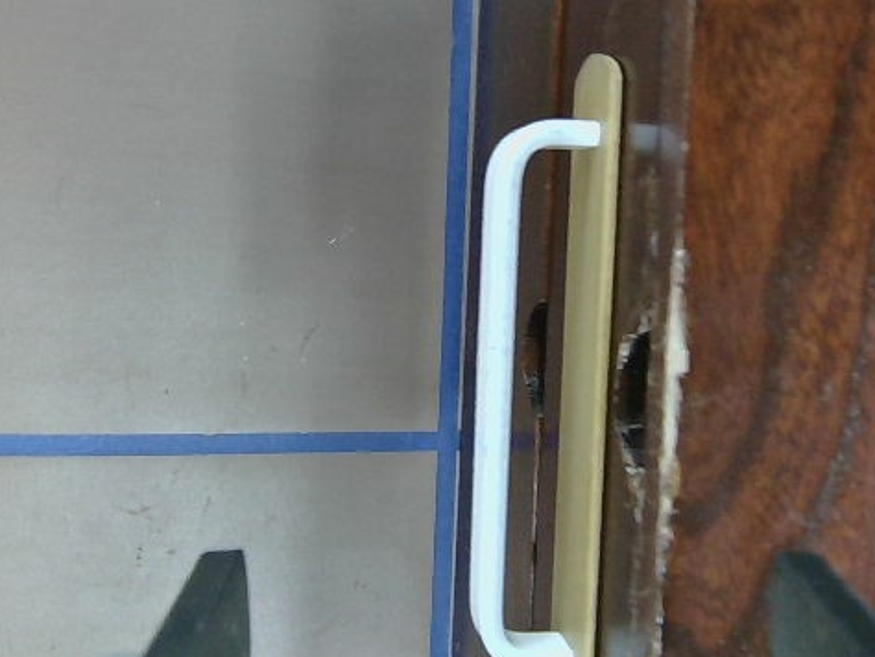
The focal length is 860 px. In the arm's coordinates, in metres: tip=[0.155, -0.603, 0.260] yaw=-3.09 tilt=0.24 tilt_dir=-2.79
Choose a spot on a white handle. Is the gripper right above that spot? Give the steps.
White handle: at (519, 650)
Where the gripper would land: (344, 304)
Gap right in the image ≈ 0.032 m
Gap up in the image ≈ -0.082 m
Image right, in the arm's axes = (cos(yaw), sin(yaw)) = (cos(-3.09), sin(-3.09)) = (-0.999, -0.052)
Image up, in the arm's axes = (-sin(yaw), cos(yaw)) = (0.052, -0.999)
Move = gap right · image right + gap up · image up = 0.032 · (-0.999, -0.052) + (-0.082) · (0.052, -0.999) = (-0.036, 0.080) m
Goal = tip + move = (0.155, -0.603) + (-0.036, 0.080) = (0.119, -0.523) m
Length of the move = √((-0.036)² + 0.080²) = 0.088 m
Lined up (within 0.02 m)? 0.088 ≥ 0.02, so no
